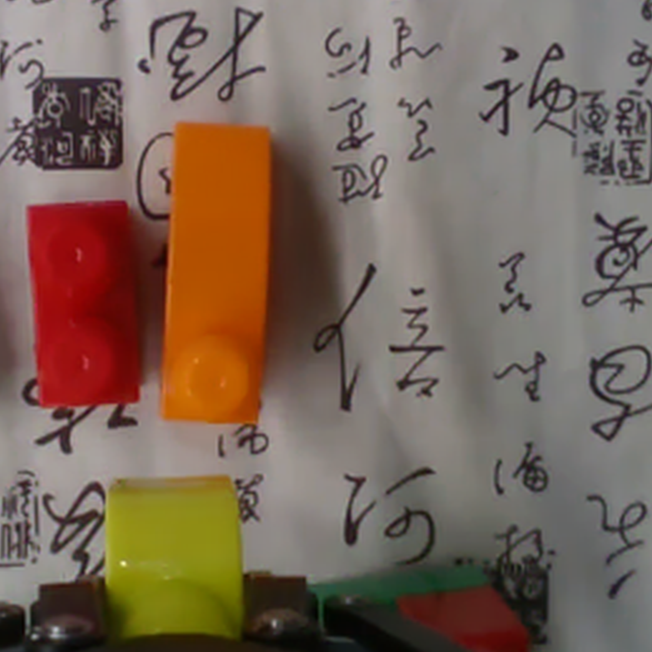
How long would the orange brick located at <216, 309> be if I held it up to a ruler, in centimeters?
About 9.4 cm, I think.

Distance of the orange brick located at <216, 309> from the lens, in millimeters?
I'd say 341 mm.

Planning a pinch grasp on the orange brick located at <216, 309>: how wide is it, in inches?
I'd say 1.2 in.

